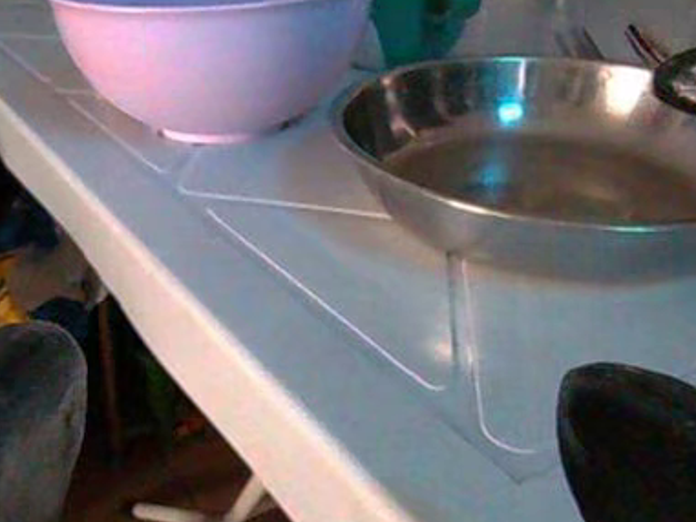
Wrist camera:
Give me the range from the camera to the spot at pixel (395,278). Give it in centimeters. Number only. 23.5
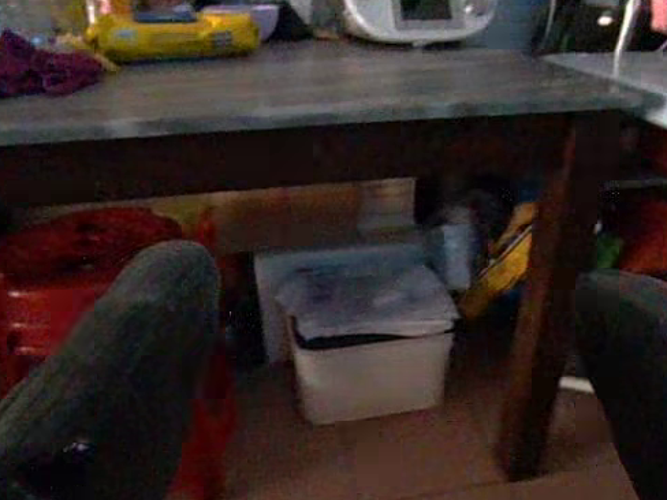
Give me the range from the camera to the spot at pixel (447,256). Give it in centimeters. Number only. 111.7
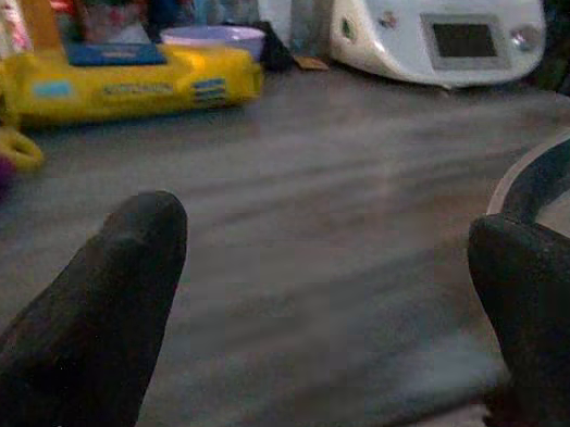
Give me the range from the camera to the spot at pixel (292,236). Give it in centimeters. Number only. 25.8
